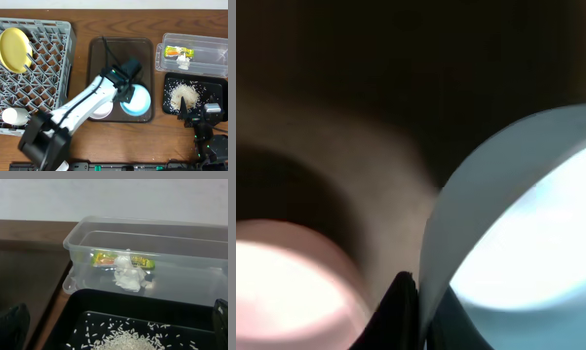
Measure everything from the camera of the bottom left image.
| Wrist image vertical direction from the tool axis for the rice near (x=130, y=340) | Down. |
| the rice near (x=130, y=340) left/right from fingers | Right by 1.8 cm. |
| the black tray near (x=106, y=304) side-to-side offset from the jaws | Left by 1.6 cm. |
| the black tray near (x=106, y=304) camera depth | 28.6 cm. |
| the rice near (x=130, y=340) ahead of fingertips along the tool axis | 10.6 cm. |
